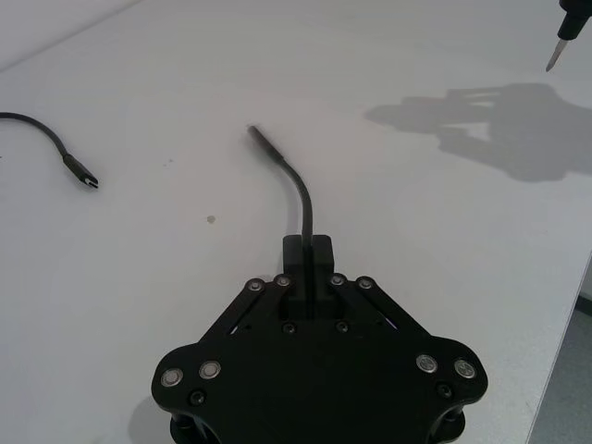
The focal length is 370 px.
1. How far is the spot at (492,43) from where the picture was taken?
0.308 m.
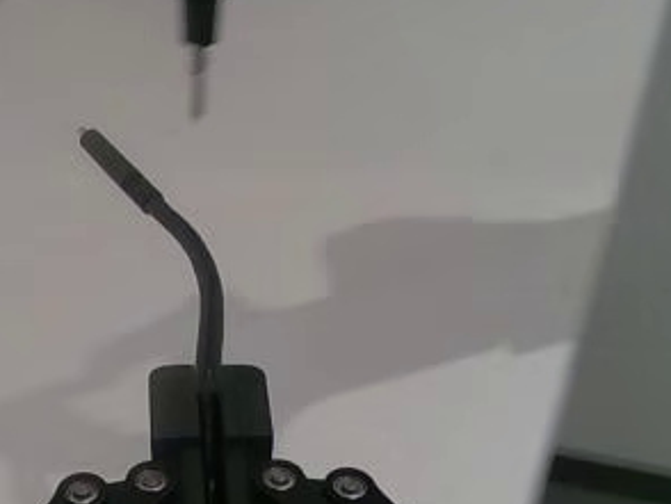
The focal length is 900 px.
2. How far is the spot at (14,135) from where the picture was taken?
0.549 m.
